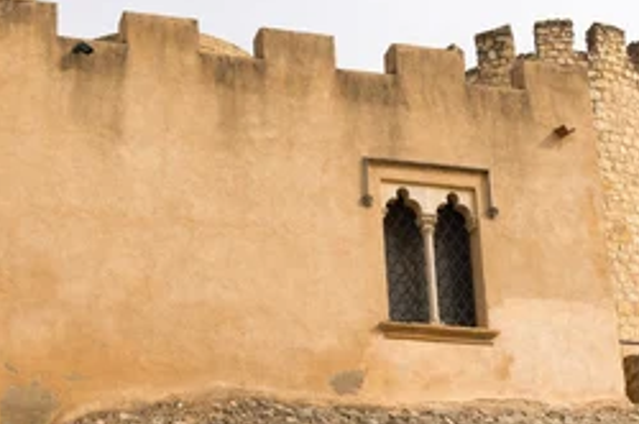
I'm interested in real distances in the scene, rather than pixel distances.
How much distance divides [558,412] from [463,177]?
2172 millimetres

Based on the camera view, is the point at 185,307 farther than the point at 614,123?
No

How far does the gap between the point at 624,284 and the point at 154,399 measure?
28.2 feet

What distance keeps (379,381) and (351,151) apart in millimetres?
1983

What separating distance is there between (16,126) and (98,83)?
79cm

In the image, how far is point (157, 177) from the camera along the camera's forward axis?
1646 centimetres

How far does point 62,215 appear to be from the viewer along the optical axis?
633 inches

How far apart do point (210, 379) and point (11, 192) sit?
2.10m

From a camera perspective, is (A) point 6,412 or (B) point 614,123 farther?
(B) point 614,123

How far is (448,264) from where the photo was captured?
17.4 m

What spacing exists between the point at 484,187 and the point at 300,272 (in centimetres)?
194

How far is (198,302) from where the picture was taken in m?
16.2

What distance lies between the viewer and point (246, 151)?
16833 mm

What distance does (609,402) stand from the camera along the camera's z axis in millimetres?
17207

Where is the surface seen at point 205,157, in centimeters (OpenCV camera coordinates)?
(-91, -44, 1669)

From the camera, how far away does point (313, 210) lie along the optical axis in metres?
16.8

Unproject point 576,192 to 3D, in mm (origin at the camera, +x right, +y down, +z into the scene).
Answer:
(2233, -167, 17923)

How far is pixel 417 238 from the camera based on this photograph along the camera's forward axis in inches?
680

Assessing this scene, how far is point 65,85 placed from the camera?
16.5 meters

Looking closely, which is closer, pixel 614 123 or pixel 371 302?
pixel 371 302

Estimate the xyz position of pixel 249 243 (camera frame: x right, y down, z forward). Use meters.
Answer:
(-0.56, 0.26, 16.56)
